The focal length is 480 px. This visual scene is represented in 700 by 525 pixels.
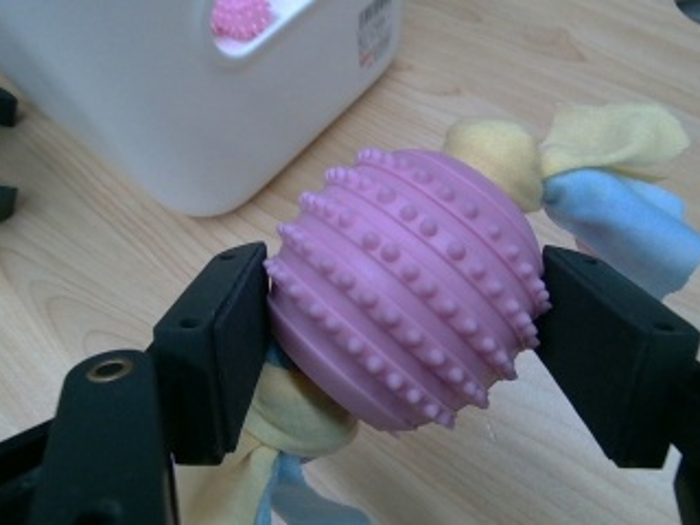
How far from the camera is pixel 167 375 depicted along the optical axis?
70 millimetres

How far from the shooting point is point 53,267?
0.242m

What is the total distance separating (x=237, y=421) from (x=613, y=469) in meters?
0.170

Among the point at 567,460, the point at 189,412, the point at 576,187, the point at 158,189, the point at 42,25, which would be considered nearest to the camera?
the point at 189,412

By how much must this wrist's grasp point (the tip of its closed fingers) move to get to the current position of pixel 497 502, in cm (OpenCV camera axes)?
(4.5, 8.6, 6.9)

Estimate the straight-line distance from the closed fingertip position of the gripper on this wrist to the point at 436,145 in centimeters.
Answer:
16.2

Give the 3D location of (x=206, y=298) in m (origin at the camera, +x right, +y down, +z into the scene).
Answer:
(-0.023, 0.006, 0.076)

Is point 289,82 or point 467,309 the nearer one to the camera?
point 467,309

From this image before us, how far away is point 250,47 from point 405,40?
0.148 m

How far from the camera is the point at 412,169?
87 mm

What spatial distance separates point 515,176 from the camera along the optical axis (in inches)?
3.67

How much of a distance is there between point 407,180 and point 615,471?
0.164 m

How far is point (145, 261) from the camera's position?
23.9 cm

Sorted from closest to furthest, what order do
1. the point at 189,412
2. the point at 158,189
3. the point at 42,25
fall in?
1. the point at 189,412
2. the point at 42,25
3. the point at 158,189

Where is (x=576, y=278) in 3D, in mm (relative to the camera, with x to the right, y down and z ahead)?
(40, 3, 82)

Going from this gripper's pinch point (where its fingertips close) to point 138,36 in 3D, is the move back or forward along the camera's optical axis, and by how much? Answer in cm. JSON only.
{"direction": "forward", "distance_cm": 3.0}

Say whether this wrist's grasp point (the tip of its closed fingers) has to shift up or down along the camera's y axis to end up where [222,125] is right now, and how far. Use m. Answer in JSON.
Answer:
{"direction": "up", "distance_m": 0.060}

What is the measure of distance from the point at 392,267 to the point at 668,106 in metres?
0.257

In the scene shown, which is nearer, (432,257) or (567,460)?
(432,257)

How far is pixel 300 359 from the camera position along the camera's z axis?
86 mm

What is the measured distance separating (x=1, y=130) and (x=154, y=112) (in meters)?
0.184

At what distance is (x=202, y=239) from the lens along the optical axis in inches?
9.50

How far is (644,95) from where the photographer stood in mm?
258

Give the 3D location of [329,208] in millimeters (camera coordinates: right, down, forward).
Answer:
(-4, -10, 85)

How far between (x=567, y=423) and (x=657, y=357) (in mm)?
141

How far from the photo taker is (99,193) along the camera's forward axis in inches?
10.21

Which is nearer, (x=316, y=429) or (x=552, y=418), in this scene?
(x=316, y=429)
